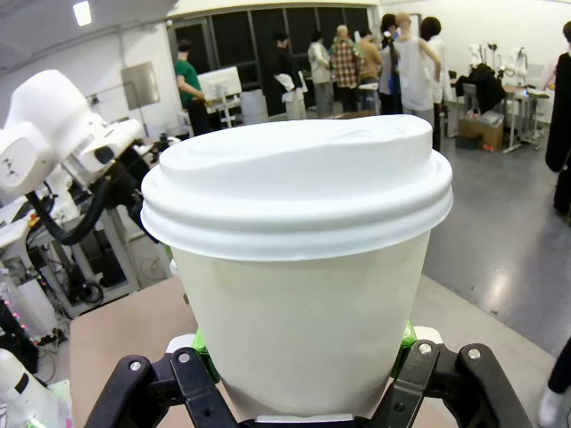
From where the picture was taken, the point at [44, 228] is about 5.6 feet away.
Of the point at [552, 266] and the point at [122, 51], the one in front from the camera's view is the point at [552, 266].
A straight line from the point at [122, 51] to the point at [108, 273] would be 15.2 feet long.
The point at [108, 273] appears at a camera distance of 7.3 feet.
The point at [135, 275] appears at a camera distance of 7.2 feet.
